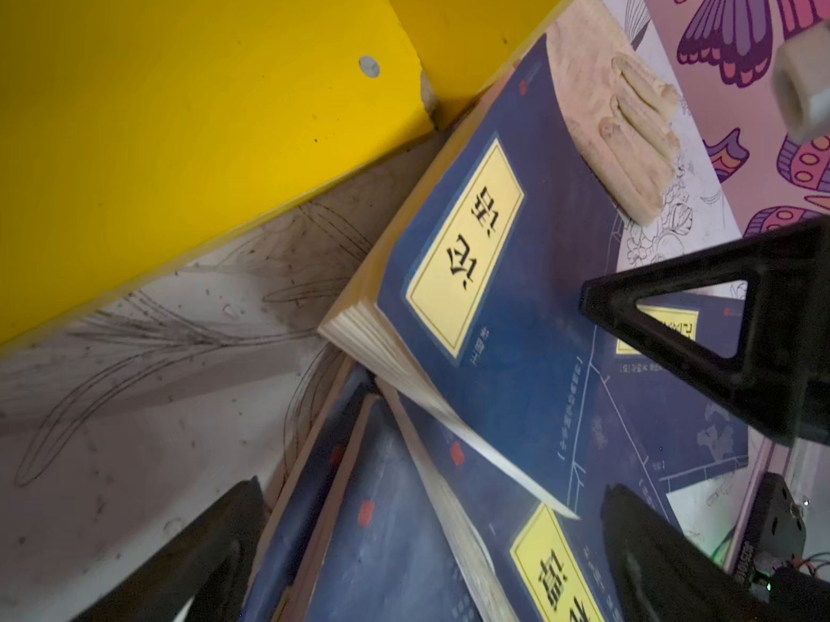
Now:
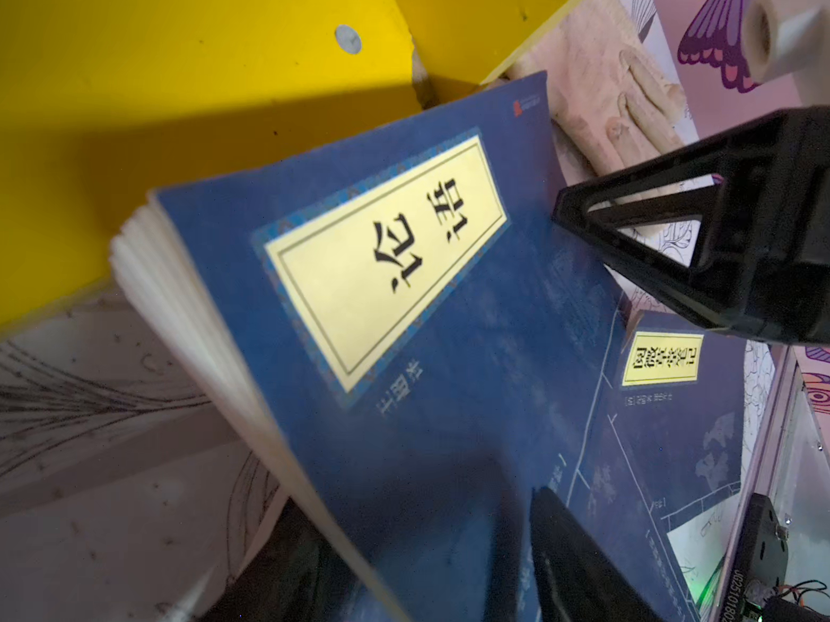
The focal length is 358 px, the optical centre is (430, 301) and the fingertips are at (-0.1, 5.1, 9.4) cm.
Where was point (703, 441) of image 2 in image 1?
[705, 414]
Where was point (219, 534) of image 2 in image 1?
[278, 441]
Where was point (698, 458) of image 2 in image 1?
[700, 428]
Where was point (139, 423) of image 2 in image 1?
[222, 354]
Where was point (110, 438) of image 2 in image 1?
[203, 362]
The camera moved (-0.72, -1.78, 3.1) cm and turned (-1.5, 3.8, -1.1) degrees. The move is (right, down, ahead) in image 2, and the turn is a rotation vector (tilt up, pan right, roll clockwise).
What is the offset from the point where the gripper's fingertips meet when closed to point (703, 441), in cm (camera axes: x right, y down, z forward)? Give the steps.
In image 1: (705, 414)
Lens distortion: small
Without the rotation = (705, 414) rotated by (1.5, -3.8, 1.1) degrees = (665, 404)
Disparity in x = 665 - 703 = -38 px
Pixels from centre = 665 - 430 = 235 px
Depth = (focal length * move right - pixels from centre * move ahead) / disparity = (358 * (-0.72) - 235 * 3.1) / (-38) = (-257.76 - 728.5) / (-38) = -986.26 / (-38) = 26.0 cm
Right of the camera ~ 20.0 cm
Down from the camera ~ 9.6 cm
From the fingertips = (right, down, depth) - fingertips = (20.0, 9.6, 26.0) - (-0.1, 5.1, 9.4) = (20.1, 4.5, 16.6) cm
Between the fingers? no
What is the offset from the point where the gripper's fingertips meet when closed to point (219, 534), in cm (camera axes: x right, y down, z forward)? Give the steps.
In image 1: (278, 441)
Lens distortion: small
Without the rotation = (278, 441) rotated by (1.5, -3.8, 1.1) degrees = (248, 431)
Disparity in y = 431 - 534 = -103 px
Pixels from centre = 431 - 301 = 130 px
Depth = (focal length * move down - pixels from centre * move ahead) / disparity = (358 * (-1.78) - 130 * 3.1) / (-103) = (-637.24 - 403) / (-103) = -1040.24 / (-103) = 10.1 cm
Right of the camera ~ -6.0 cm
Down from the camera ~ 6.2 cm
From the fingertips = (right, down, depth) - fingertips = (-6.0, 6.2, 10.1) - (-0.1, 5.1, 9.4) = (-5.9, 1.1, 0.7) cm
Between the fingers? no
